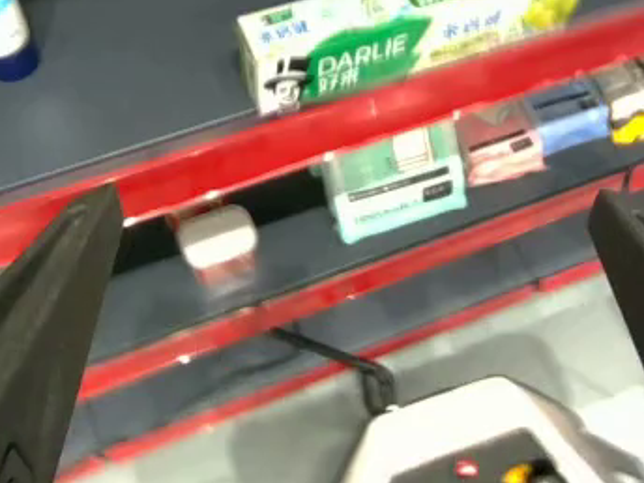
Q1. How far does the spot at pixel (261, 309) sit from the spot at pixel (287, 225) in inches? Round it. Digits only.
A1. 5

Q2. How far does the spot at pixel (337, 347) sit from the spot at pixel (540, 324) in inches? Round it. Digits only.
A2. 18

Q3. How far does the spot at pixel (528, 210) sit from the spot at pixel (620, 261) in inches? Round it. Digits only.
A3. 31

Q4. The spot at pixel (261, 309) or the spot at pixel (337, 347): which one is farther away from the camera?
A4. spot at pixel (337, 347)

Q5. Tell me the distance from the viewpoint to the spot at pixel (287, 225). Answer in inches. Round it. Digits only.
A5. 32

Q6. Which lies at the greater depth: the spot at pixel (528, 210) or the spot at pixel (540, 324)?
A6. spot at pixel (540, 324)

